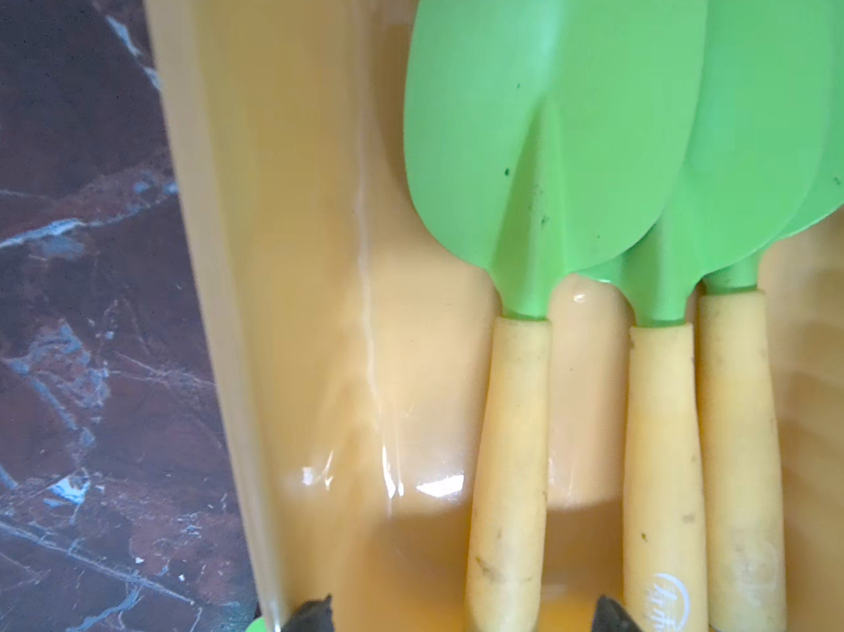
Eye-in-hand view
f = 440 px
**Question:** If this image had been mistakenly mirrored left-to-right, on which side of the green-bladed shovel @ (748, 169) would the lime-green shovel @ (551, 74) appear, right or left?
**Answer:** right

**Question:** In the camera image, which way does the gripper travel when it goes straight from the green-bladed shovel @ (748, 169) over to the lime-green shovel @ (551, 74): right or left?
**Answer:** left

